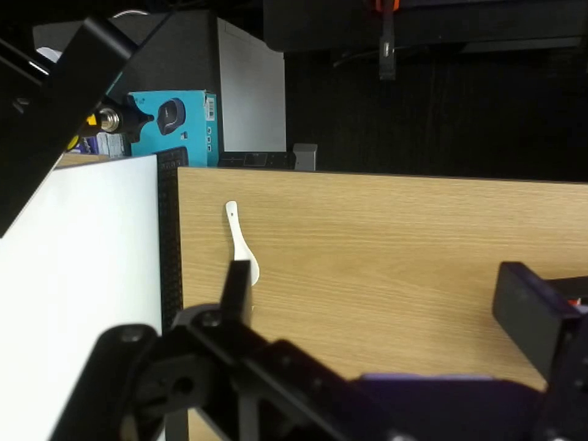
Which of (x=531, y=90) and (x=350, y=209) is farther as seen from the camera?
(x=531, y=90)

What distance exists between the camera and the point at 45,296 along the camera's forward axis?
0.561 m

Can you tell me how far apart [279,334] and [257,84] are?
2.102ft

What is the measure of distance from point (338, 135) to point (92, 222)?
100.0cm

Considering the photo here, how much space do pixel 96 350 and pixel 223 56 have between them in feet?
2.870

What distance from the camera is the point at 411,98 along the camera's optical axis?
1407 millimetres

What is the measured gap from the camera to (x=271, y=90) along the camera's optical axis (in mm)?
1218

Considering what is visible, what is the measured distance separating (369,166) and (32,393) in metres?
1.169

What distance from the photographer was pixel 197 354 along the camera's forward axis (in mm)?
110

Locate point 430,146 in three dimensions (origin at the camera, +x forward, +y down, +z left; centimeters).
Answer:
(142.9, -23.6, -43.4)

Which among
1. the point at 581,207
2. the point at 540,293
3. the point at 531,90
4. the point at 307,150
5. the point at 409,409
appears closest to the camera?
the point at 409,409

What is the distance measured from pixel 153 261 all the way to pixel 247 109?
1.461 feet

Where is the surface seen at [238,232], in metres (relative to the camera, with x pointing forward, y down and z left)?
(0.731, 0.019, 0.090)

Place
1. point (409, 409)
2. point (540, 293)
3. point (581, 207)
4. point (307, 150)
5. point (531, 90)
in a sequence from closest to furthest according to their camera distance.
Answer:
point (409, 409), point (540, 293), point (581, 207), point (307, 150), point (531, 90)

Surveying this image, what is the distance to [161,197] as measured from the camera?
76.3 cm

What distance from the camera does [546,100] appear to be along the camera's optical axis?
1312 mm

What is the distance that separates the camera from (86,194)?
61.1cm

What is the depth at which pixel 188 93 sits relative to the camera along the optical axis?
0.826 metres

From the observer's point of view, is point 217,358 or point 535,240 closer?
point 217,358

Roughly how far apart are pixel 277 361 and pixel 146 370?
0.030m

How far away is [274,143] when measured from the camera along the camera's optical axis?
127.2 cm

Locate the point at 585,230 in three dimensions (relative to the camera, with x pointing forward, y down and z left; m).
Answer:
(0.609, 0.014, -0.394)

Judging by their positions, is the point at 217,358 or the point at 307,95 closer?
the point at 217,358
